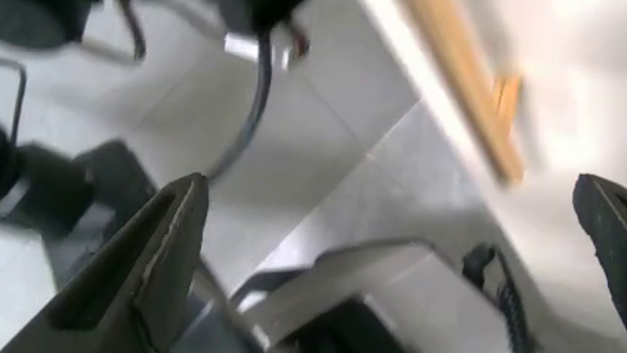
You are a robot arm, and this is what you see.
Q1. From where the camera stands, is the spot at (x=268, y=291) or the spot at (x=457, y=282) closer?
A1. the spot at (x=457, y=282)

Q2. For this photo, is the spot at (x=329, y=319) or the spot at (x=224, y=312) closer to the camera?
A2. the spot at (x=224, y=312)

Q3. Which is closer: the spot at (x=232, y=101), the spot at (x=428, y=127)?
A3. the spot at (x=232, y=101)

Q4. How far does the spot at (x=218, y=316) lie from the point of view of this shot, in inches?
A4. roughly 17.8 in

